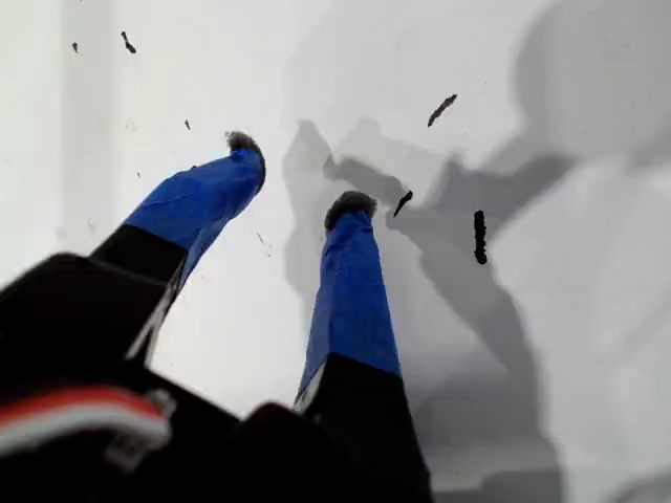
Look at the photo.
The distance from the camera to the surface at (x=302, y=176) is 21.0 cm.
The scene depth at the surface at (x=643, y=424) is 17.0 cm.
Between the surface at (x=636, y=384) and the surface at (x=217, y=304), the one that lies farther from the camera is the surface at (x=217, y=304).
In camera coordinates, the surface at (x=261, y=318) has a depth of 24.0 cm.
The camera sees the surface at (x=448, y=119) at a depth of 17.6 cm.
